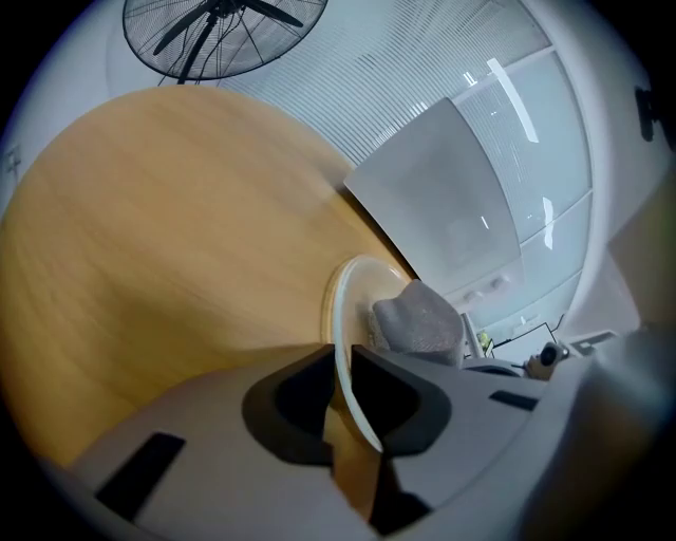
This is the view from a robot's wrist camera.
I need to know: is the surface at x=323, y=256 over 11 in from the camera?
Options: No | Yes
No
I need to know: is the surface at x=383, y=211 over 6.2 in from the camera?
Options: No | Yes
Yes
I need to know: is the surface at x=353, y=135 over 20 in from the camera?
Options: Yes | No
Yes
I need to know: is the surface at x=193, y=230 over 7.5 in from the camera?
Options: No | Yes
No
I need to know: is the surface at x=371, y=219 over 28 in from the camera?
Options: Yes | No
No
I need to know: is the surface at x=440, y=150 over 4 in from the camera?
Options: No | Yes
Yes
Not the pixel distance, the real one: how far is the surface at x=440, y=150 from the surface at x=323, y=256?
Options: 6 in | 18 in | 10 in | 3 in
10 in
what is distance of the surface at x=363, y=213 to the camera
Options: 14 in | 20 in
14 in
